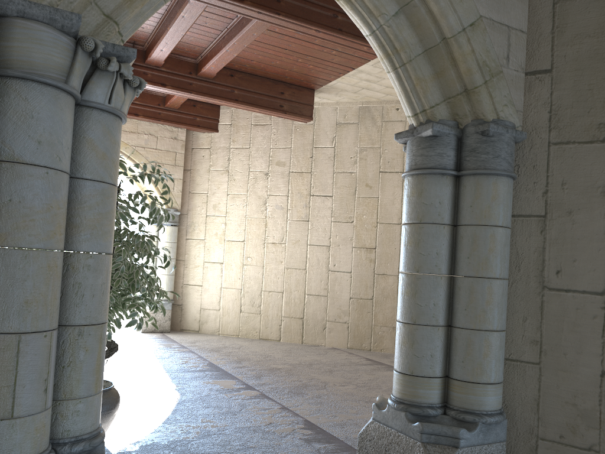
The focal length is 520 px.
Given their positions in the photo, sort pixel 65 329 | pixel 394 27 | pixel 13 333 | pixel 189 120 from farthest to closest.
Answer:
pixel 189 120 > pixel 394 27 > pixel 65 329 > pixel 13 333

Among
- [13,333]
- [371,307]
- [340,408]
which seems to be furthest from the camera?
[371,307]

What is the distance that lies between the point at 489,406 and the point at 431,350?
0.34 m

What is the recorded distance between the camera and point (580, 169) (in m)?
2.35

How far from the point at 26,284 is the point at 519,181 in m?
2.12

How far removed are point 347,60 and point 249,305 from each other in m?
3.54

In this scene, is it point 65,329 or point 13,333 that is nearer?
point 13,333

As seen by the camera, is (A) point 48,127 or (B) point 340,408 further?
(B) point 340,408

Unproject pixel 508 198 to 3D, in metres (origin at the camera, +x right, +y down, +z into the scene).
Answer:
(0.92, -0.24, 2.35)

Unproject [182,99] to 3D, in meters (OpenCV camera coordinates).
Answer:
(-1.58, -2.00, 6.87)

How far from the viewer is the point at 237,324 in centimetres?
744

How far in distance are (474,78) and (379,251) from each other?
4.71m

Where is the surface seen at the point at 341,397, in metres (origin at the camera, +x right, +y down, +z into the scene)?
(0.32, 1.20, 4.31)

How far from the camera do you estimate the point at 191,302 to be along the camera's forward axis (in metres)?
7.66

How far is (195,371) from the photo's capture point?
497cm

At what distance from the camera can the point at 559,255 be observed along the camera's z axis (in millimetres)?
2381

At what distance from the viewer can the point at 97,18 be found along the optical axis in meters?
1.70

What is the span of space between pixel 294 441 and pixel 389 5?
7.94 ft

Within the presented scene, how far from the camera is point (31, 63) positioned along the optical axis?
145 centimetres

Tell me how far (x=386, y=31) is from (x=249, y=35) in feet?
9.46

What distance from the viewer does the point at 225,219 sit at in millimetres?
7566

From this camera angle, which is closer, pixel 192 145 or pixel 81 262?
pixel 81 262

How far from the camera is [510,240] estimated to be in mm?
2387
